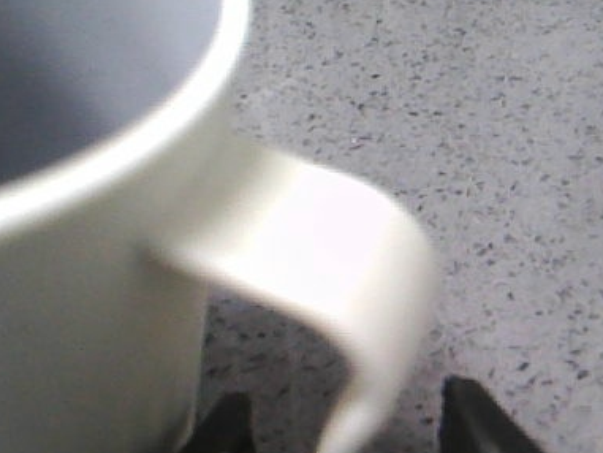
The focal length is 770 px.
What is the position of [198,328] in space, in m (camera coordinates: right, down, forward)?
(-0.012, 0.012, 0.088)

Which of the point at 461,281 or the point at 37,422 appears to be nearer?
the point at 37,422

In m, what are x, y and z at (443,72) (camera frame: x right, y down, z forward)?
(0.043, -0.047, 0.233)

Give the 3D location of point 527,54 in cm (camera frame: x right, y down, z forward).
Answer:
(7.2, -5.4, 24.3)

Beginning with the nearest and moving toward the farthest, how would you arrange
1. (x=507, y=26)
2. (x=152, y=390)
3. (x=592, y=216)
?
1. (x=152, y=390)
2. (x=592, y=216)
3. (x=507, y=26)

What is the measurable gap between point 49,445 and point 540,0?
0.243 m

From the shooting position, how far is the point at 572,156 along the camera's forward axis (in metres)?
0.206

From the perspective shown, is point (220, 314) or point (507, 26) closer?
point (220, 314)

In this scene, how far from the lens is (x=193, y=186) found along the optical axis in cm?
6.7

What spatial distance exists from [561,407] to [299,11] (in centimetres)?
16.0

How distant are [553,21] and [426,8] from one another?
0.043 m

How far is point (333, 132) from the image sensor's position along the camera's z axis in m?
0.208

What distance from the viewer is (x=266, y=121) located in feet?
0.697

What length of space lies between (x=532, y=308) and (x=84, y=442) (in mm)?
114

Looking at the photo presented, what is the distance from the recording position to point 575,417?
14.6 centimetres

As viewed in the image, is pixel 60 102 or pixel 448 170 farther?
pixel 448 170

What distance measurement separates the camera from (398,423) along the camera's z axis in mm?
140

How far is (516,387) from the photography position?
0.495 feet

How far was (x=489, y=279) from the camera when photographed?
17.3 centimetres

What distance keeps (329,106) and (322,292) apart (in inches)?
6.23

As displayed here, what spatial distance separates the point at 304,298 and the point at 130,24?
0.054 m

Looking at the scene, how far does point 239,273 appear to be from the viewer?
0.064 metres

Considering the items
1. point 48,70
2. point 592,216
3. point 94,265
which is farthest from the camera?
point 592,216
